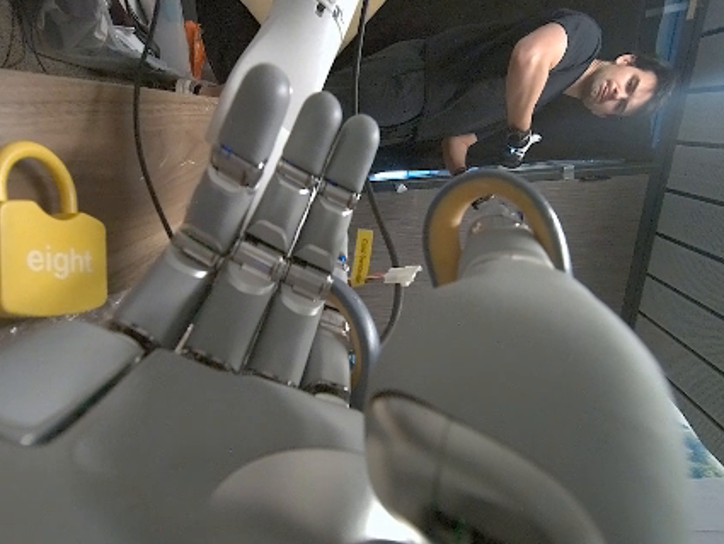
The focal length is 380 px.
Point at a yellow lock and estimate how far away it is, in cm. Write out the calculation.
Pixel: (26, 254)
Edges: (21, 142), (28, 315)
Span in the image = √((28 − 21)² + (315 − 142)²) = 173 px
Physical span ≈ 7.8 cm
Distance = focal length × physical span / span in the image = 380 × 7.8 / 173 = 17.1 cm
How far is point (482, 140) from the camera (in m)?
1.424
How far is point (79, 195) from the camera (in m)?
0.241
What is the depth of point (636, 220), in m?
1.843
